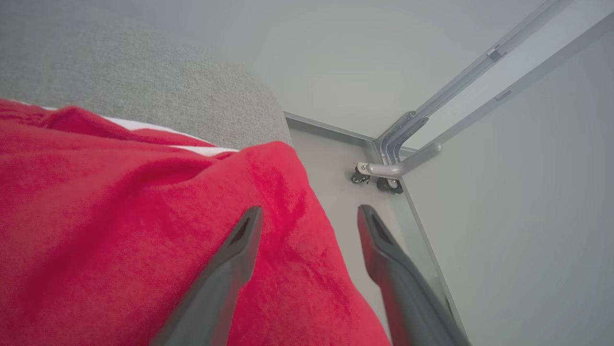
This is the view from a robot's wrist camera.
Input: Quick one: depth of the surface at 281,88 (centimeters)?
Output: Looks like 57.3 cm.
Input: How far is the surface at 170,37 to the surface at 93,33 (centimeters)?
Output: About 6.5 cm, straight-line.
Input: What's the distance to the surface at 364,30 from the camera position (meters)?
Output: That's 0.473 m.
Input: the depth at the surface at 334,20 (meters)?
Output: 0.450 m, roughly.
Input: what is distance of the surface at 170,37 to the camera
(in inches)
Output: It's 8.6 in away.
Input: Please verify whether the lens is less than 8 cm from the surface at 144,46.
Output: No.
